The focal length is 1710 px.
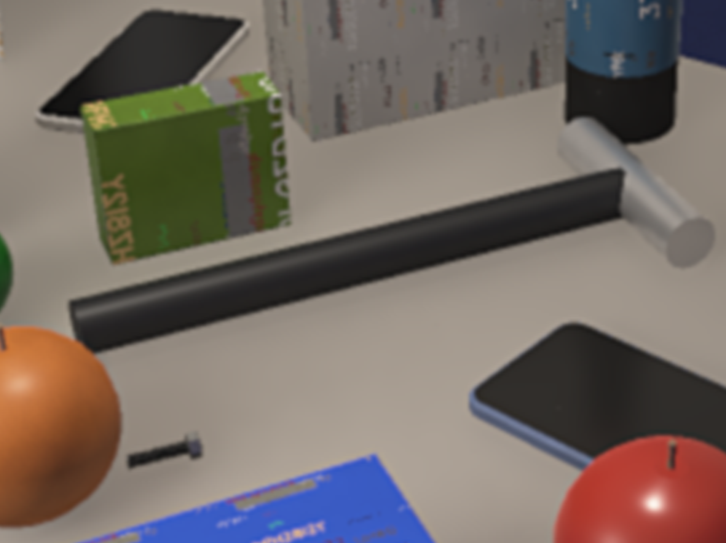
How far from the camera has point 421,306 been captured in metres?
0.77

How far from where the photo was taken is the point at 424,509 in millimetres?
654

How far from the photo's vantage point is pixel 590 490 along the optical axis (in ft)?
1.84

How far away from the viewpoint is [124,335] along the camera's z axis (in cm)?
74.2

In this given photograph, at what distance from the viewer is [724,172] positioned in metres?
0.86

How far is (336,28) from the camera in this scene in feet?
2.88

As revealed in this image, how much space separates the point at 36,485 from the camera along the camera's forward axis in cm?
62.4

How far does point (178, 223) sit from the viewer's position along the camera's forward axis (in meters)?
0.81

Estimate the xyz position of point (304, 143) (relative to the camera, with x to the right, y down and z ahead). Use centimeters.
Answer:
(-3.1, -6.8, 90.6)

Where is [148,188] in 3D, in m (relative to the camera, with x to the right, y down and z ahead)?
(-0.098, -0.038, 0.797)

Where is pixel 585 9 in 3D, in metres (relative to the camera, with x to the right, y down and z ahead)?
(0.112, -0.133, 0.857)

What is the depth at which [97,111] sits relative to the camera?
2.587 ft
